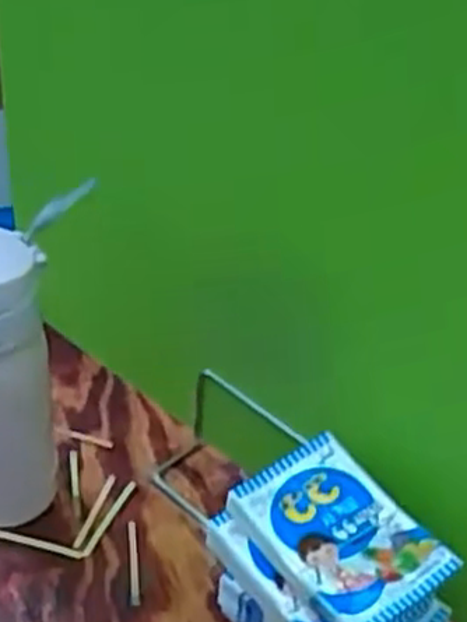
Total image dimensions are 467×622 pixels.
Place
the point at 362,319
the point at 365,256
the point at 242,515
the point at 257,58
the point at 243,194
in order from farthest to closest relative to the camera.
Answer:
the point at 362,319 → the point at 365,256 → the point at 243,194 → the point at 242,515 → the point at 257,58

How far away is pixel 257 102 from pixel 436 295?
0.269 meters

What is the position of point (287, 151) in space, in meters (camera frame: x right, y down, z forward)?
(0.029, -0.084, 0.514)

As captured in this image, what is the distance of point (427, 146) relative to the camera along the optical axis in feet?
1.753

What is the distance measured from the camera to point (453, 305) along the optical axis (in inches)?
27.00

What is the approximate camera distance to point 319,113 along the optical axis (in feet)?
1.570

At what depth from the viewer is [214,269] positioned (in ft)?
2.077

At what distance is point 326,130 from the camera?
49.9cm

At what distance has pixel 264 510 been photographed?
495 millimetres

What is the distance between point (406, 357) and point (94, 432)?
0.246 m

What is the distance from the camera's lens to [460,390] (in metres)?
0.765

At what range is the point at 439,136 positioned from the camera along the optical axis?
0.531 m

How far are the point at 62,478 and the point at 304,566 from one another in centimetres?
22.8

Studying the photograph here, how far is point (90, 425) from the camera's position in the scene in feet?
2.223

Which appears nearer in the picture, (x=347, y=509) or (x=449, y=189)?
(x=347, y=509)

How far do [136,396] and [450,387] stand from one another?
0.253 metres

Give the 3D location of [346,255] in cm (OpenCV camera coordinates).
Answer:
(7.4, -3.6, 62.7)

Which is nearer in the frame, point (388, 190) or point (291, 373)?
point (388, 190)

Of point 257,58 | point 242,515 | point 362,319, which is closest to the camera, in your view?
point 257,58

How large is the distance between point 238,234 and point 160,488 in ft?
0.590

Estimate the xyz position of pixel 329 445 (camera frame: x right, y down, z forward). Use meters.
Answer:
(0.053, 0.074, 0.519)

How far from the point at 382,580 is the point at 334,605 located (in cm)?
2.7

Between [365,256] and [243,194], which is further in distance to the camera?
[365,256]
